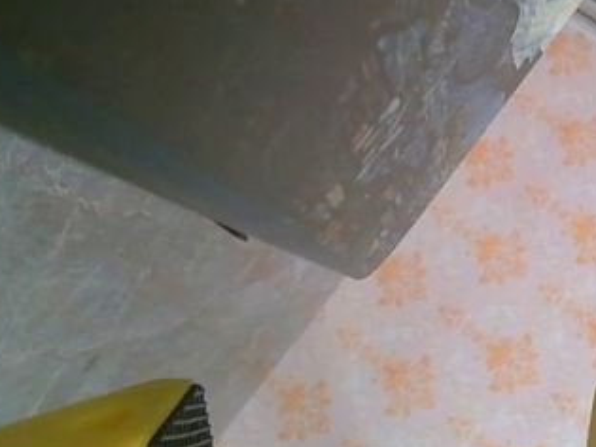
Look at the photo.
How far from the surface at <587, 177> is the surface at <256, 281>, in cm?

42.1

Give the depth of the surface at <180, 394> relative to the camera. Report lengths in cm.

8.9

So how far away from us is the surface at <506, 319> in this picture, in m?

0.671

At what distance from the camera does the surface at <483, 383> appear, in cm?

66.2

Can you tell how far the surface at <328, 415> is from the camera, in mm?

671

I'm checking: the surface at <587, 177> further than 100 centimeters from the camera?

no

